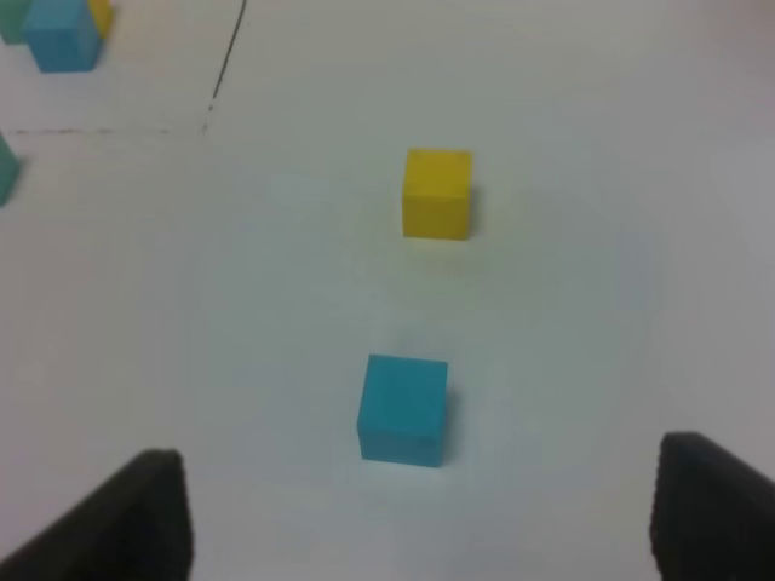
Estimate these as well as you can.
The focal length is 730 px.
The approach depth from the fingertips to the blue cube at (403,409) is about 7.7 inches.
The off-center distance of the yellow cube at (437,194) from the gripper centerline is 1.1 inches to the right.
